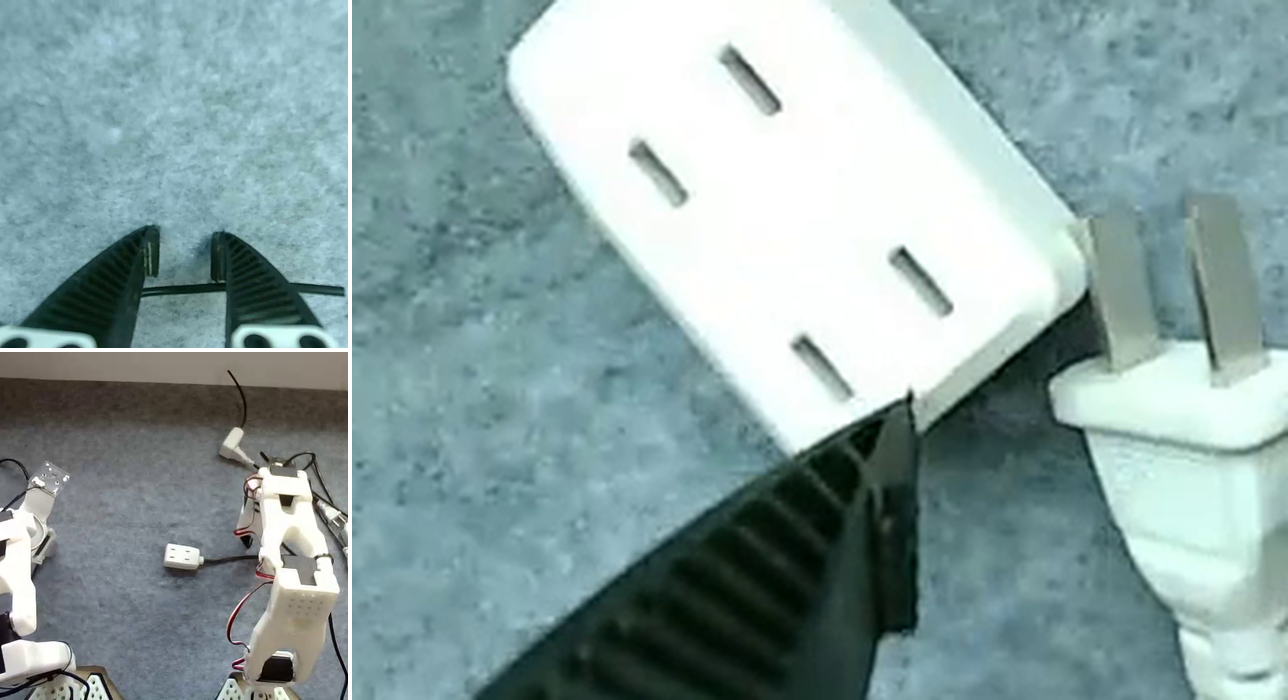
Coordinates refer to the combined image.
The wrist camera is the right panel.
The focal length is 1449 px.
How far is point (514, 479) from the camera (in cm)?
16.2
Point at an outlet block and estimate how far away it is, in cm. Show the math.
Location: (794, 172)
Edges: (630, 262), (913, 26)
Apparent span = √((913 − 630)² + (262 − 26)²) = 368 px
Physical span ≈ 3.3 cm
Depth = focal length × physical span / apparent span = 1449 × 3.3 / 368 = 13.0 cm
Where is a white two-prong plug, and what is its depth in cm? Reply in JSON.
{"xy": [1199, 444], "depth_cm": 11.7}
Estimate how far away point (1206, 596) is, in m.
0.123
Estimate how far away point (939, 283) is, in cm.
12.2
